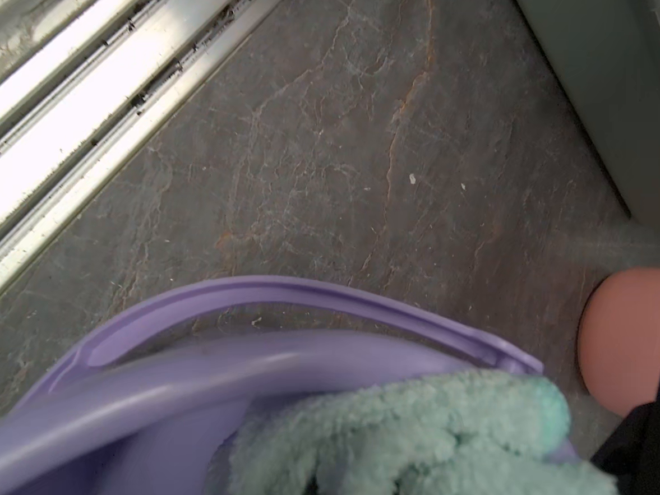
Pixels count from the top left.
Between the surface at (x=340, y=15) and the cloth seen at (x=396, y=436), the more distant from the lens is the surface at (x=340, y=15).
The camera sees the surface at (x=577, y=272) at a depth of 440 mm.
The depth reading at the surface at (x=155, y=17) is 238 mm.
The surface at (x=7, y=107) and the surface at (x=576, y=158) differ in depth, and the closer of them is the surface at (x=7, y=107).
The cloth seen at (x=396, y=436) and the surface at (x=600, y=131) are 467 mm apart.
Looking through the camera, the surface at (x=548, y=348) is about 419 mm away.
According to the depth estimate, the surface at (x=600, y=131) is 408 mm from the camera.
